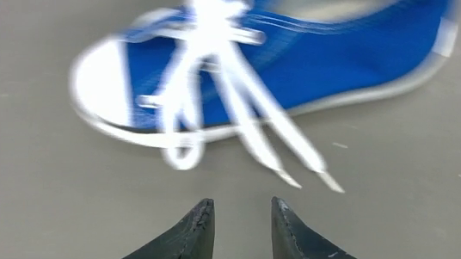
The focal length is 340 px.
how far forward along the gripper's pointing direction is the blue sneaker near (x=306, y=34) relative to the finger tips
9.7 centimeters
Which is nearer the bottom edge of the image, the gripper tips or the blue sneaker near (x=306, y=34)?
the gripper tips
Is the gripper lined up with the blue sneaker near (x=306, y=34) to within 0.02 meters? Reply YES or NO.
NO
